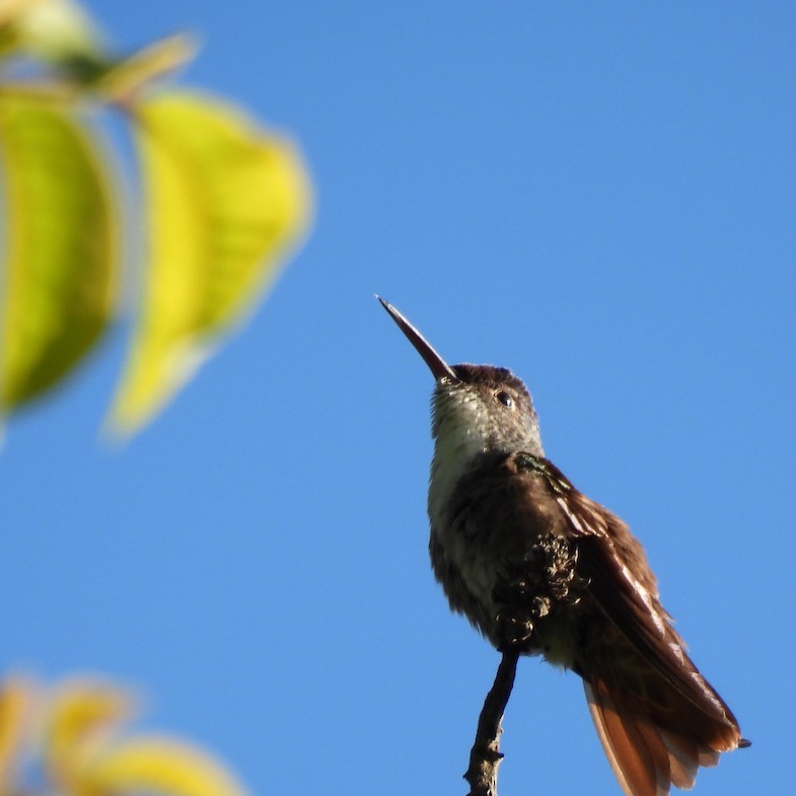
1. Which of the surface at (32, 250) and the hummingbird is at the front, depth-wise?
the surface at (32, 250)
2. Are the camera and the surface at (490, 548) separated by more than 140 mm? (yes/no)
yes
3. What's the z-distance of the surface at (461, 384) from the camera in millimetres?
380 mm
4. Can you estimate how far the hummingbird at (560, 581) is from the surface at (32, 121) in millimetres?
166 mm
